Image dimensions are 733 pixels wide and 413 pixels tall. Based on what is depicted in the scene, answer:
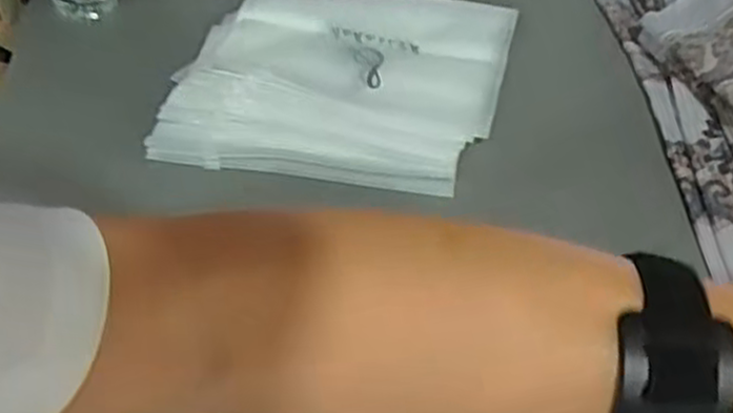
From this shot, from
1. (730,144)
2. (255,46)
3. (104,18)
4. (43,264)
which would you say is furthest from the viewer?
(104,18)

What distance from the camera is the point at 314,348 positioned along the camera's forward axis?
0.833 feet

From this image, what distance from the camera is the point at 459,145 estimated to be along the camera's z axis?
1.938ft

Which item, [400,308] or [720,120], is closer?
[400,308]

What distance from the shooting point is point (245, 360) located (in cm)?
25.4

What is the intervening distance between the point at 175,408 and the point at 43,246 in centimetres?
6.6

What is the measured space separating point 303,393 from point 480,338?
60mm

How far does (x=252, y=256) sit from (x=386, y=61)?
1.436ft

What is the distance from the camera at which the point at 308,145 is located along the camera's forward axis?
609 millimetres

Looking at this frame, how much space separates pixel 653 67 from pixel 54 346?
56.0 centimetres

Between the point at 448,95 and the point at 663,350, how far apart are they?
41.7cm

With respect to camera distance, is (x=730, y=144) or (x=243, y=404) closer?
(x=243, y=404)

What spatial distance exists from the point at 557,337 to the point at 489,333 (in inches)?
0.86

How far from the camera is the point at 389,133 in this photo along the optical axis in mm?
602

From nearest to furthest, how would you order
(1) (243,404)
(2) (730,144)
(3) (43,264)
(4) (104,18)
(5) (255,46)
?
(3) (43,264)
(1) (243,404)
(2) (730,144)
(5) (255,46)
(4) (104,18)

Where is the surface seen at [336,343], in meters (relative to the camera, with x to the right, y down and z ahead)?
(-0.010, 0.043, 0.254)

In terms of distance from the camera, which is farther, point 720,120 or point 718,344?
point 720,120

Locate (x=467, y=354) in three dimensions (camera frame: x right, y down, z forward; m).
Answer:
(0.032, 0.047, 0.252)

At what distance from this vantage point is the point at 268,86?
0.626 metres

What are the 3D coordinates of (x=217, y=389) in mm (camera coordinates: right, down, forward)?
(-47, 58, 257)

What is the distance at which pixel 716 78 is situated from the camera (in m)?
0.603

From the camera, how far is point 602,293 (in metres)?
0.255

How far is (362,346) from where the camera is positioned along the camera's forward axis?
0.831 ft
